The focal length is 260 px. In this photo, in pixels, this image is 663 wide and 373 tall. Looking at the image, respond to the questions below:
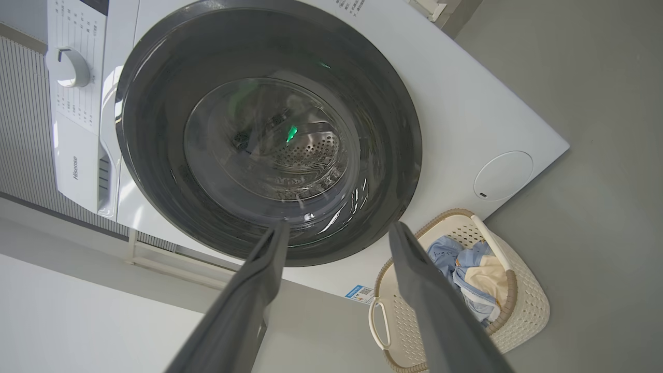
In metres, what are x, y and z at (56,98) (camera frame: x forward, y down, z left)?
(0.375, -0.133, 0.428)

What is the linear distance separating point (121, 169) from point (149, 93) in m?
0.178

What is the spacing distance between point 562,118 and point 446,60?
1.100ft

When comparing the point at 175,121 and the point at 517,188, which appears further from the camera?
the point at 517,188

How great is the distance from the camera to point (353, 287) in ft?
1.853

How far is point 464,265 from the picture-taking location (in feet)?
1.349

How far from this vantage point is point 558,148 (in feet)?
1.440

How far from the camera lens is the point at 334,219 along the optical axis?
0.457 m

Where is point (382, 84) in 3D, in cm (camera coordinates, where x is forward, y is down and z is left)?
(33.7, -13.2, -6.9)

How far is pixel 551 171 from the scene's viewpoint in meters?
0.474

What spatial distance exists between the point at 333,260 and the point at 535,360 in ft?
1.168

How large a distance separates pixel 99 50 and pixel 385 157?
43.2cm

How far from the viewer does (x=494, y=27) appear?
0.777 meters

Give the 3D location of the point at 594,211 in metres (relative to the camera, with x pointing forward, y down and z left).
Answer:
(0.390, 0.045, -0.425)

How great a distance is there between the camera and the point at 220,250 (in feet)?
1.543

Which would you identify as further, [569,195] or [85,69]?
[569,195]

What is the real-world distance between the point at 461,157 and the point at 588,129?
0.251 m

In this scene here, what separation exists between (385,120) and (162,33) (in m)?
0.298

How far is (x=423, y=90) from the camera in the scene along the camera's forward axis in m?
0.376

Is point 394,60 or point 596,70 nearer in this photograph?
point 394,60

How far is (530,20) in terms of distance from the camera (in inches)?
25.95
